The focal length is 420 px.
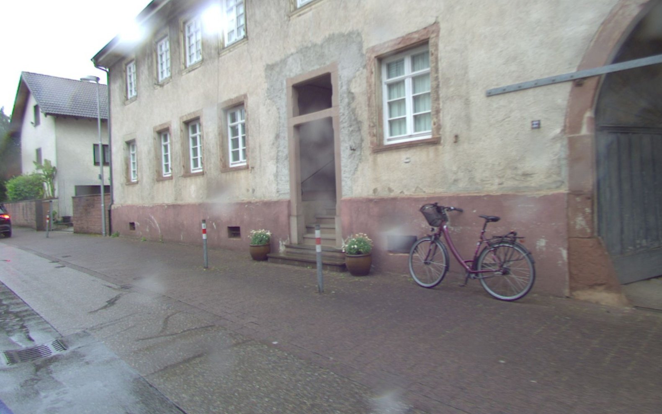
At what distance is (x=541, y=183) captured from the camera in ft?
17.1

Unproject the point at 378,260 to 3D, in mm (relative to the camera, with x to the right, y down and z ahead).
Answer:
(775, 860, 6928)

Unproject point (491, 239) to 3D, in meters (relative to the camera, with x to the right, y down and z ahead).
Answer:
(2.05, 0.40, 5.38)

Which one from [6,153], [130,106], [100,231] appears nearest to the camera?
[130,106]

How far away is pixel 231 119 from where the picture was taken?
34.6ft

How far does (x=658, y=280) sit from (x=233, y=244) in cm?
809

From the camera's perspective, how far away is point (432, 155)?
20.6 feet

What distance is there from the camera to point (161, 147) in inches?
530

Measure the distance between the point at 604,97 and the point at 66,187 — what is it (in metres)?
27.3

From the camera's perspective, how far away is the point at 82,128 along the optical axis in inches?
994

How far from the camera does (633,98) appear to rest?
524cm

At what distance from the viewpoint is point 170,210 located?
41.2ft

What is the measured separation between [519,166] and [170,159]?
1048 centimetres

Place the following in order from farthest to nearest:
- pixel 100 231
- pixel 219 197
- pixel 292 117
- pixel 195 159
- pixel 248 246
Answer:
1. pixel 100 231
2. pixel 195 159
3. pixel 219 197
4. pixel 248 246
5. pixel 292 117

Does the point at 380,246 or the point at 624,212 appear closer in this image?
the point at 624,212

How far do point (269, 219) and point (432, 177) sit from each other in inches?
157

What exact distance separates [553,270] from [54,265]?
1054cm

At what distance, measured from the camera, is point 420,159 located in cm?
643

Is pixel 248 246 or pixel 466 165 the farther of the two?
pixel 248 246

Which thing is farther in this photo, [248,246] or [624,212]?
[248,246]

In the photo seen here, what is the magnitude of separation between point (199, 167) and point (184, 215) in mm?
1414

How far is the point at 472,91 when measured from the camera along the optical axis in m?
5.81

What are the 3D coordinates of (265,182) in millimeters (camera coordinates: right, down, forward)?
(-1456, -519, 9209)
